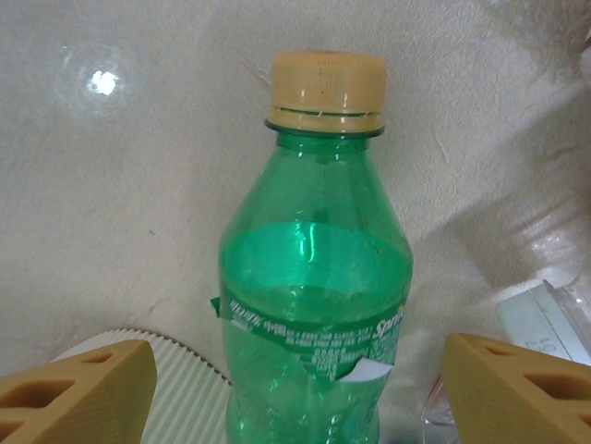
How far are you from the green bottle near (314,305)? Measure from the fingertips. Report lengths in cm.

approx 1.4 centimeters

